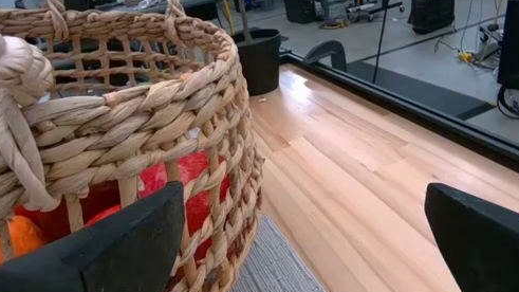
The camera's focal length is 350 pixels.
- Looking at this frame, how far are the fingertips from the basket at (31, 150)? No need to be exact.
- About 4 inches
